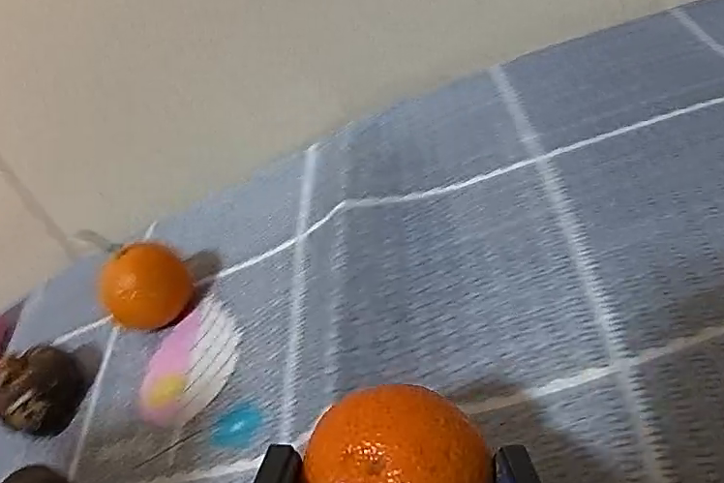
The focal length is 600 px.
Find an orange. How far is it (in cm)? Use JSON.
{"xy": [399, 470], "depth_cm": 10.3}
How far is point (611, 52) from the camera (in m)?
0.26
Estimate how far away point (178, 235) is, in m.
0.30
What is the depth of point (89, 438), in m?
0.21
